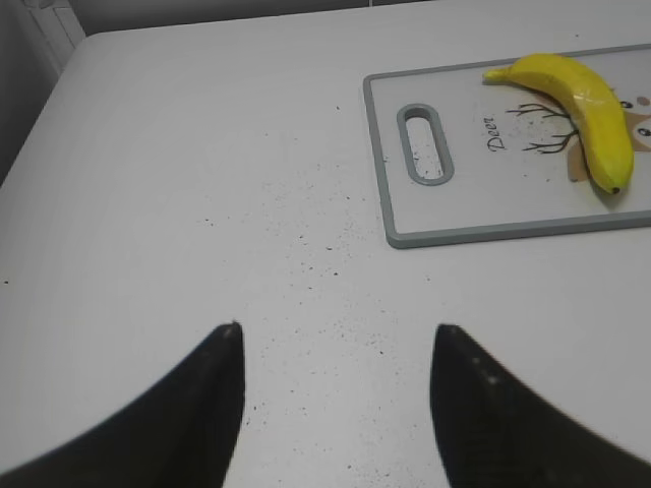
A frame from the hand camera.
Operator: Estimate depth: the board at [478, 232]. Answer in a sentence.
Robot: The camera's distance to the board at [478, 232] comes out to 39.4 cm.
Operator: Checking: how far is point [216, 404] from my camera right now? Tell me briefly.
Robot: The z-distance from the camera to point [216, 404] is 9.5 cm.
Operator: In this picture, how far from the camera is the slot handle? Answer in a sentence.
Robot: Measured from the camera, the slot handle is 46.9 cm away.
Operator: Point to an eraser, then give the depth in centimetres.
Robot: I can't see the eraser here.
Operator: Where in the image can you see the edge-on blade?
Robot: The camera can't see the edge-on blade from here.
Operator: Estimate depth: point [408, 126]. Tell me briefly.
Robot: Point [408, 126] sits 48.5 cm from the camera.
